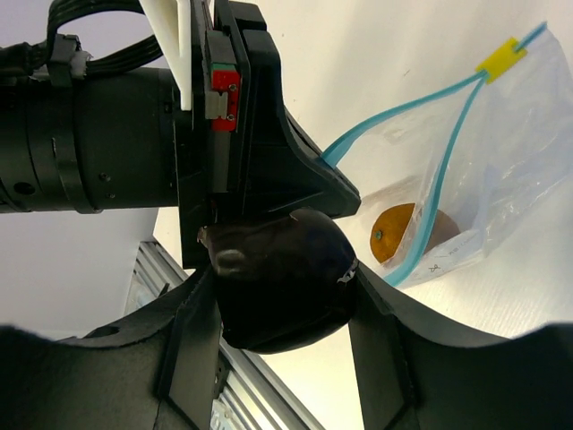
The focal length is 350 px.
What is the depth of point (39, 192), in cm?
12.1
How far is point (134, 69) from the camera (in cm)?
12.5
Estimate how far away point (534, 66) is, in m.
0.276
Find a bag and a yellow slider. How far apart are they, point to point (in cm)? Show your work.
Bag: pixel (511, 152), depth ≈ 28.3 cm
Yellow slider: pixel (500, 60), depth ≈ 29.3 cm
Difference in the image plane ≈ 8.0 cm
Depth difference = 29.3 - 28.3 = 1.0 cm
Total distance = √(difference in the image plane² + depth difference²) = √(8.0² + 1.0²) = 8.1 cm
